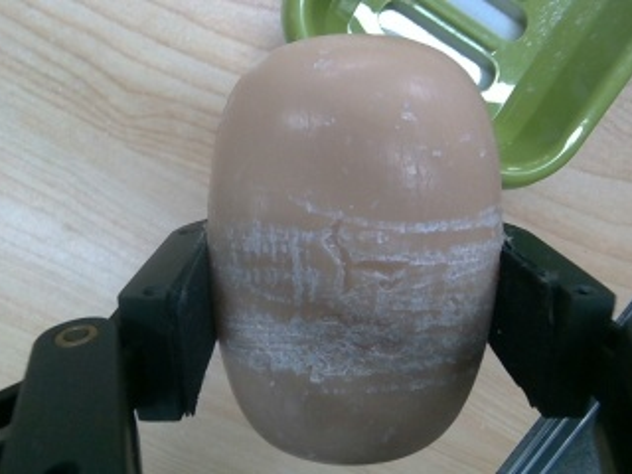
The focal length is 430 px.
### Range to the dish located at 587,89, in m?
0.118 metres.

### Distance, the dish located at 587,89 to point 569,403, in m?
0.090 metres.

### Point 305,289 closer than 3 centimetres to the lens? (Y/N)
N.

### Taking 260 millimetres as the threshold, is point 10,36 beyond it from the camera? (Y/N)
N.

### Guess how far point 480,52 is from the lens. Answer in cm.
14.1 centimetres.

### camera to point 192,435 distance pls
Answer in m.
0.192 metres.

